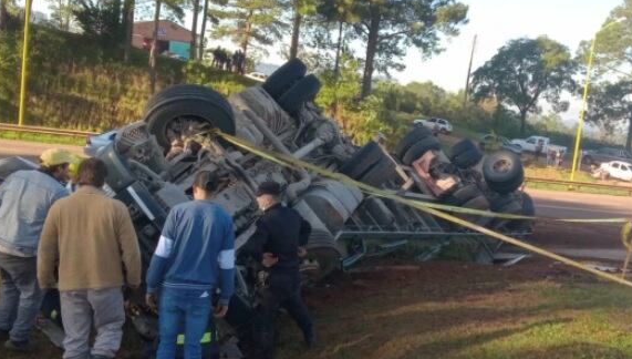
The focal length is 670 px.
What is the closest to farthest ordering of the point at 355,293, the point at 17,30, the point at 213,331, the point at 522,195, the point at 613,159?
1. the point at 213,331
2. the point at 355,293
3. the point at 522,195
4. the point at 17,30
5. the point at 613,159

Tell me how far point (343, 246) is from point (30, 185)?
339 centimetres

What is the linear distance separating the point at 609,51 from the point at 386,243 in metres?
47.4

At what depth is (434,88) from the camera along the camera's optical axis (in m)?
65.3

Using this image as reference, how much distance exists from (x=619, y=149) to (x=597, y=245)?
125 ft

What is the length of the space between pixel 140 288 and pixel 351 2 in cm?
3282

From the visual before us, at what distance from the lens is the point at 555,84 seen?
52054 mm

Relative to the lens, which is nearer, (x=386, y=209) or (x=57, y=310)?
(x=57, y=310)

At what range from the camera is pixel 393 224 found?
8.20 m

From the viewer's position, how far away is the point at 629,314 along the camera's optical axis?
19.7ft

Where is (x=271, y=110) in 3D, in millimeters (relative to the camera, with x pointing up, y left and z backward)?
(818, 519, -8006)

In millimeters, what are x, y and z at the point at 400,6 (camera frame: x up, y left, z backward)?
(9896, -4806, -38055)

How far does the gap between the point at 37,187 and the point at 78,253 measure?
0.87 meters

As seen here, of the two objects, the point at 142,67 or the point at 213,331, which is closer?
the point at 213,331

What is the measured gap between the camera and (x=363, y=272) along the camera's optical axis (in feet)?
27.0

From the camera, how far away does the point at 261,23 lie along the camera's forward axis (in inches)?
1394

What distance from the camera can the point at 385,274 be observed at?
816 cm

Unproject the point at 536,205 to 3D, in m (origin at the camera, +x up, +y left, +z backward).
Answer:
(-0.82, -6.95, -20.80)

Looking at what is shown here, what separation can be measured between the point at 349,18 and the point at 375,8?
6.14 feet

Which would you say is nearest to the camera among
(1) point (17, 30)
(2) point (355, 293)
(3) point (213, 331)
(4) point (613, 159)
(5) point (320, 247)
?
(3) point (213, 331)

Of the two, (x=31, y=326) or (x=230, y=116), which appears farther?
(x=230, y=116)

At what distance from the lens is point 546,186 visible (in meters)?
28.5

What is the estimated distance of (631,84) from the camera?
4942cm
